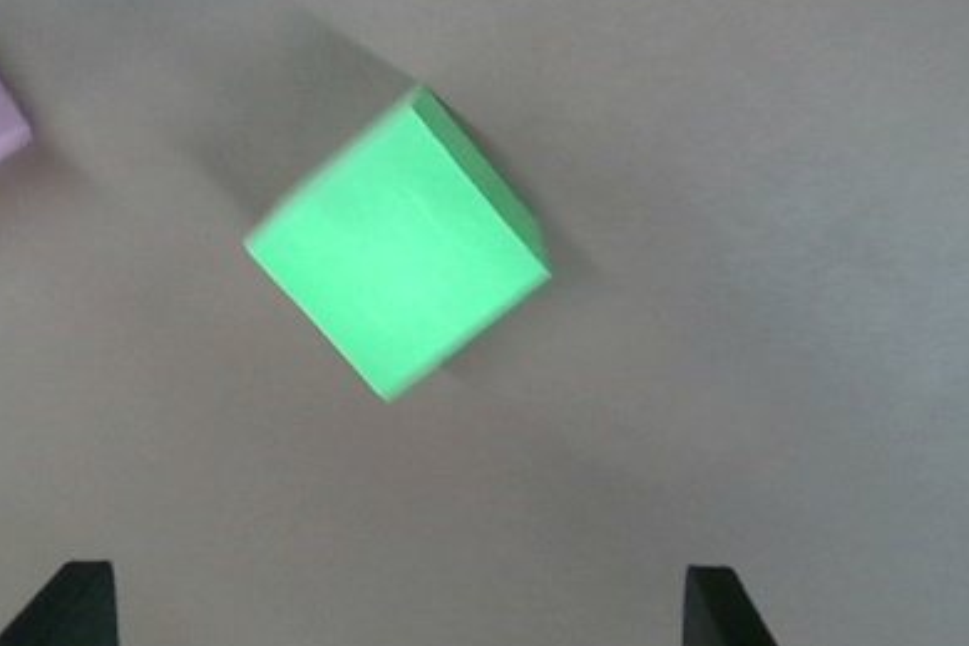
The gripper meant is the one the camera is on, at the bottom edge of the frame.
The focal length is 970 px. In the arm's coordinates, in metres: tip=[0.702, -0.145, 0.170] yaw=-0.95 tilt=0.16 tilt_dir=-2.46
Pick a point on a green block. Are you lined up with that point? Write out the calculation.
Green block: at (406, 244)
Where the gripper would land: (419, 370)
Offset right in the image ≈ -0.003 m
Offset up in the image ≈ 0.039 m
Image right, in the arm's axes = (cos(yaw), sin(yaw)) = (cos(-0.95), sin(-0.95)) = (0.582, -0.813)
Image up, in the arm's axes = (-sin(yaw), cos(yaw)) = (0.813, 0.582)
Move = offset right · image right + offset up · image up = -0.003 · (0.582, -0.813) + 0.039 · (0.813, 0.582) = (0.030, 0.025) m
Goal = tip + move = (0.702, -0.145) + (0.030, 0.025) = (0.732, -0.120) m
Distance to move = √(0.030² + 0.025²) = 0.039 m
Lined up (within 0.02 m)? 0.039 ≥ 0.02, so no
